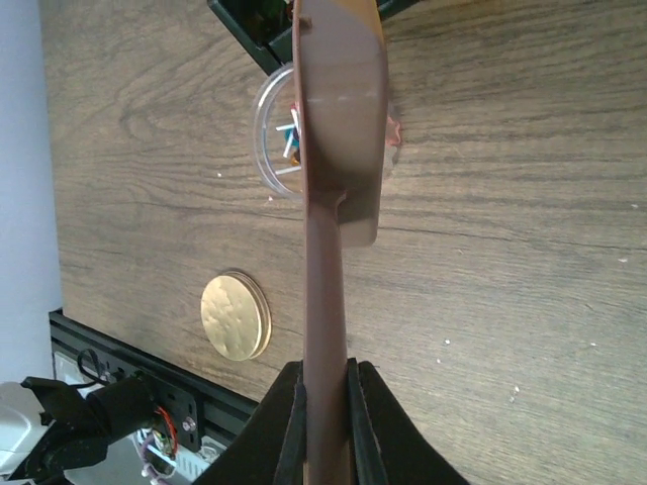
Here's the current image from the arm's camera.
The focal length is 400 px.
### camera to the spot at pixel column 486, row 91 longer than camera to the spot at pixel column 80, row 149?
no

### Which one is more in the foreground, the spot at pixel column 511, row 368 or the spot at pixel column 305, row 376? Reply in plain English.
The spot at pixel column 305, row 376.

### Of the spot at pixel column 286, row 156 and the spot at pixel column 102, row 79, which lies nearer to the camera? Reply in plain English.
I'd say the spot at pixel column 286, row 156.

